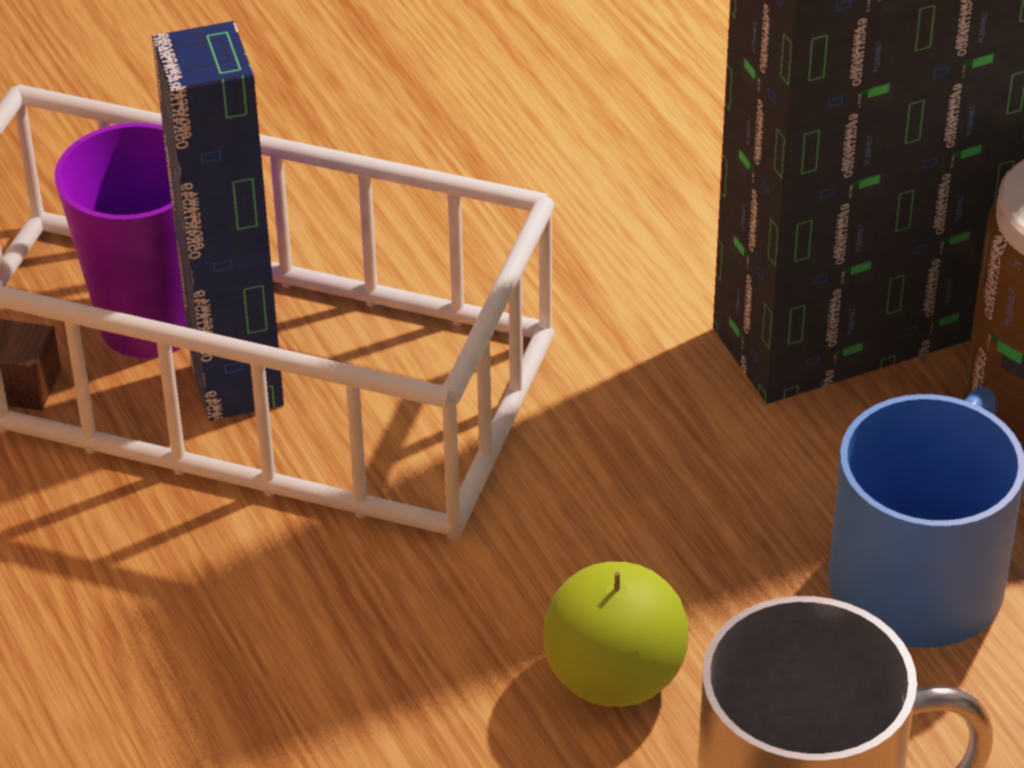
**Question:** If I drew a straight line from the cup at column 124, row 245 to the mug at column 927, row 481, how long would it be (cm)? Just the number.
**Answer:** 40

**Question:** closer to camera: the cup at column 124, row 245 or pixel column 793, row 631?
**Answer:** pixel column 793, row 631

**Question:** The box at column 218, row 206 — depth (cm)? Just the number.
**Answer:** 133

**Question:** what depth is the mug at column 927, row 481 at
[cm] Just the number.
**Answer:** 135

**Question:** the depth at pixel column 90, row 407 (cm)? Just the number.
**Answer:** 139

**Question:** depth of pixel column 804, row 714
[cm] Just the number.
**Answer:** 124

